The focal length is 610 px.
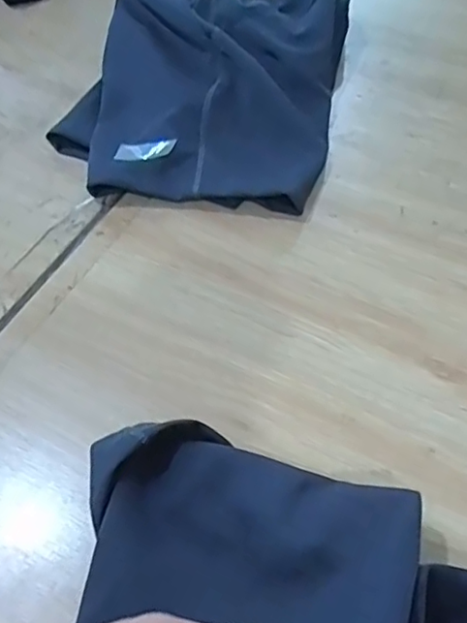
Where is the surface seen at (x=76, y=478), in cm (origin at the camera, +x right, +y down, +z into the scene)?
(-10.8, 11.4, 41.5)

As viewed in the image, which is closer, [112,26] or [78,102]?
[78,102]

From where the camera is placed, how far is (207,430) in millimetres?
413

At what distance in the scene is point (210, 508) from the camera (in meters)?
0.38

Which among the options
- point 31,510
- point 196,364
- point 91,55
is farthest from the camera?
point 91,55

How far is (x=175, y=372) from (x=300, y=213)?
192 millimetres

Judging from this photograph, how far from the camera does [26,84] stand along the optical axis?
2.202 feet

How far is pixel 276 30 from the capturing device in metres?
0.66

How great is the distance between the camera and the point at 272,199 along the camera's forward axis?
0.54 metres

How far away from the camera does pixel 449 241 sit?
529 millimetres

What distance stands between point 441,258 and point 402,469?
0.639 feet

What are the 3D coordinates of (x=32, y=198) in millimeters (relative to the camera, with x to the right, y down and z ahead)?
(-188, -106, 572)

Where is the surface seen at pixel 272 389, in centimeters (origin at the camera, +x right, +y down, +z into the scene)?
(2.9, 5.8, 45.3)

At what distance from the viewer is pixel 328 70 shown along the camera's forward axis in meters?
0.64

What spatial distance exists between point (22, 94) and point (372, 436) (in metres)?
0.51

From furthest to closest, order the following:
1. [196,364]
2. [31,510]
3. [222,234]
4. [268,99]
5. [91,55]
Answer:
[91,55]
[268,99]
[222,234]
[196,364]
[31,510]

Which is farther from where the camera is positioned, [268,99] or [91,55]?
[91,55]

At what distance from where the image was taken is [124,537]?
36.5 centimetres

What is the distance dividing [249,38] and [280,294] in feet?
1.03

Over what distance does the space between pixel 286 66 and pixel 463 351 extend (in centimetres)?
34.7

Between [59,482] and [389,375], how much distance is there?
24.7cm

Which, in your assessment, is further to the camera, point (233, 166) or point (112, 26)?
point (112, 26)

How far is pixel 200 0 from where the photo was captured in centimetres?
68.6
